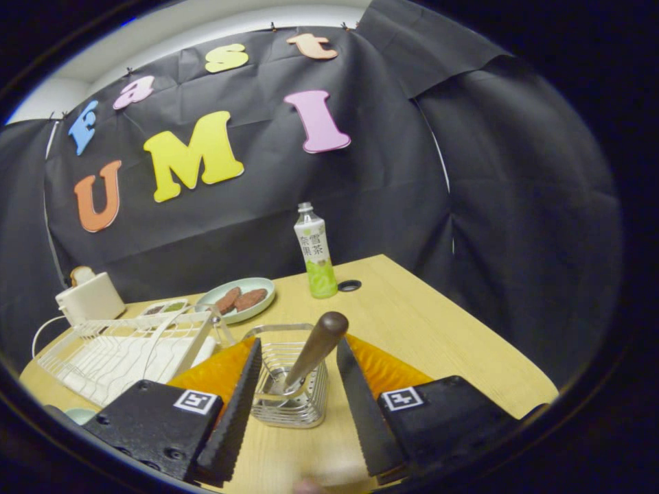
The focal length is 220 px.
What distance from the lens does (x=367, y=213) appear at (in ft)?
2.352

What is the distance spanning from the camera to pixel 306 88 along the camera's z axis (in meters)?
0.606

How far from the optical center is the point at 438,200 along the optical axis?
72.7cm

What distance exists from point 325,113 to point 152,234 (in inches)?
30.39

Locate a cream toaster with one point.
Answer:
(89, 297)

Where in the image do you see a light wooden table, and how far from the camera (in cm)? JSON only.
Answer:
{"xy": [437, 330], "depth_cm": 23.9}

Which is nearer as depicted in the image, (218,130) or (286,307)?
(286,307)

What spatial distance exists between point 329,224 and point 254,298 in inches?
14.45

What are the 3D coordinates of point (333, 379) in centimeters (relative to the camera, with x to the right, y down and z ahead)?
(1.0, 16.6, 20.3)

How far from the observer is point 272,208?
656 millimetres

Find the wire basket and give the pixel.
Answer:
[287, 383]

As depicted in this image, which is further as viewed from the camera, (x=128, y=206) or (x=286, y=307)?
(x=128, y=206)

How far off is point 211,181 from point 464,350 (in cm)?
77.1

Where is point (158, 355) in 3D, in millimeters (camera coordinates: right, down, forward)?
(-279, 211, 241)

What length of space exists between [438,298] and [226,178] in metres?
0.675

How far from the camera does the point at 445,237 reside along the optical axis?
0.778 metres

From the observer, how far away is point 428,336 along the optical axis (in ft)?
0.768

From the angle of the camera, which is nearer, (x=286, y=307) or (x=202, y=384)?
(x=202, y=384)

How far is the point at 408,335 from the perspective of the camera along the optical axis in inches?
9.74

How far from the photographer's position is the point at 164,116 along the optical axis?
0.503m
